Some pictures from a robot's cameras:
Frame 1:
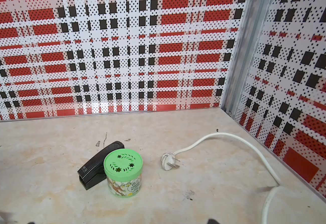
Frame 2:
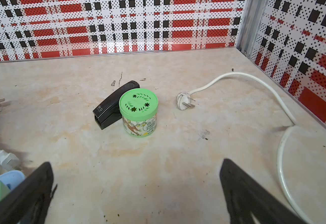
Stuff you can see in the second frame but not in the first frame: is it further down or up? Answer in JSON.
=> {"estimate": "down"}
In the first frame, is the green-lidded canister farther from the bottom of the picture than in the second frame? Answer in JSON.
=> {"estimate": "no"}
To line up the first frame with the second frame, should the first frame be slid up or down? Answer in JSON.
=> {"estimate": "up"}
